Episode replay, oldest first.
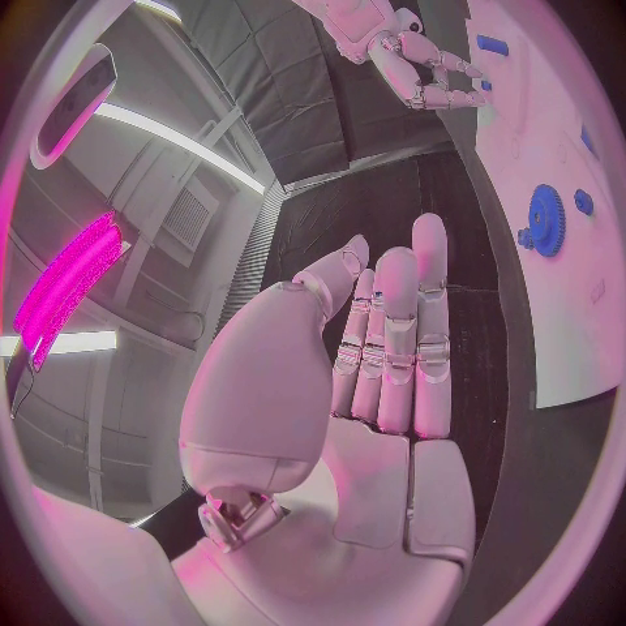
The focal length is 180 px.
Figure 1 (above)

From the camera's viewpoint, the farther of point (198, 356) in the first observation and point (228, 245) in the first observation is point (228, 245) in the first observation.
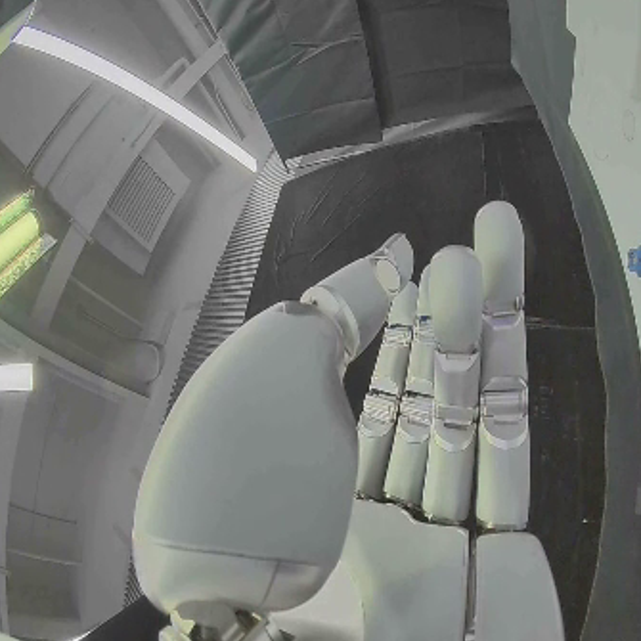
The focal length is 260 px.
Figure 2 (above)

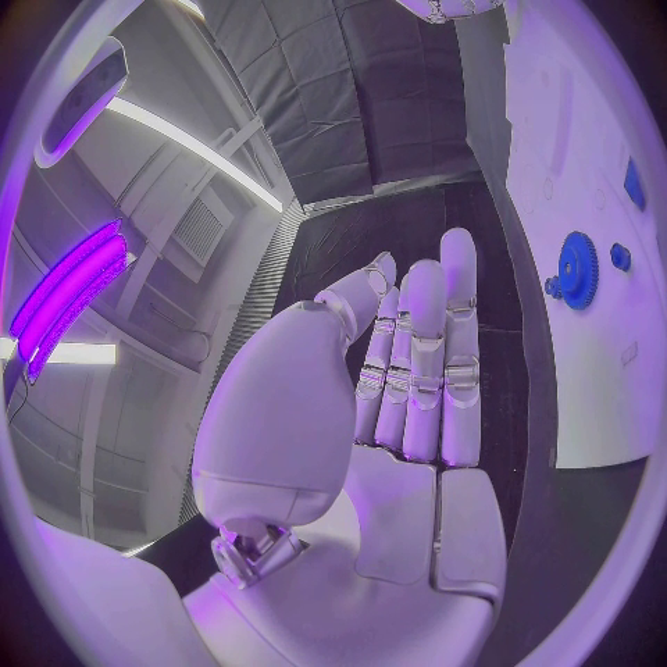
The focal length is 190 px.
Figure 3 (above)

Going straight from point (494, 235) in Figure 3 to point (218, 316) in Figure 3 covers 1.93 m.
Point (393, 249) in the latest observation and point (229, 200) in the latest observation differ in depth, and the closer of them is point (393, 249) in the latest observation.
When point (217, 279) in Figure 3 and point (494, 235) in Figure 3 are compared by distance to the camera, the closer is point (494, 235) in Figure 3.
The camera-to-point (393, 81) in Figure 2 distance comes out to 0.94 m.
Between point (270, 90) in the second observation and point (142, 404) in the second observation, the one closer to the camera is point (270, 90) in the second observation.
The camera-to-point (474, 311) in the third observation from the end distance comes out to 0.59 m.
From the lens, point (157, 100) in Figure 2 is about 1.07 m away.
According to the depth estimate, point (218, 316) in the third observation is 1.42 m from the camera.
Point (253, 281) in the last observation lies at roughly 1.36 m from the camera.
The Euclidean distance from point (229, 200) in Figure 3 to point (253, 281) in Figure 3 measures 1.00 m.
